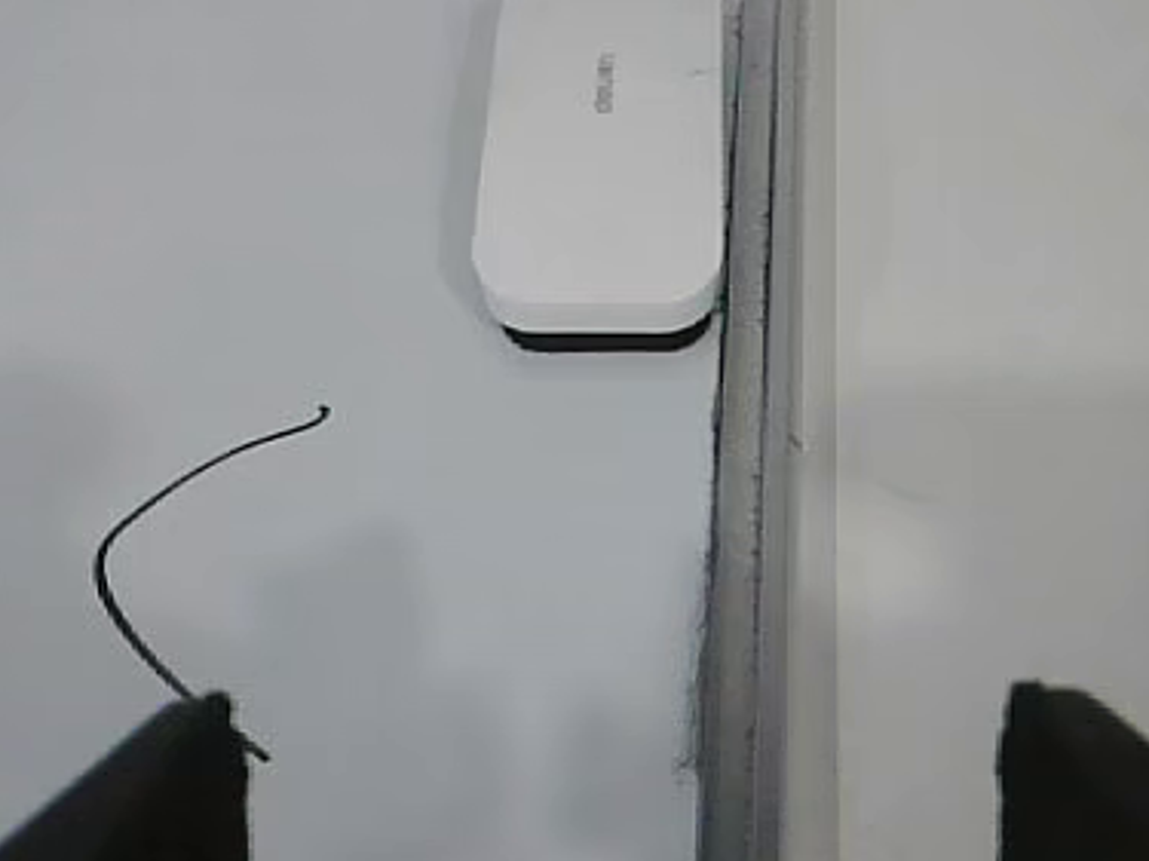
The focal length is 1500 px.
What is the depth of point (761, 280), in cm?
37.9
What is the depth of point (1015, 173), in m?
0.40
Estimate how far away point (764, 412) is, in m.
0.36
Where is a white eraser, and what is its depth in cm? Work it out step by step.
Location: (599, 231)
Edge pixels: (485, 148), (724, 148)
Size in the image = 724 − 485 = 239 px
True size ≈ 5.9 cm
Distance from the camera = focal length × true size / size in the image = 1500 × 5.9 / 239 = 37.0 cm
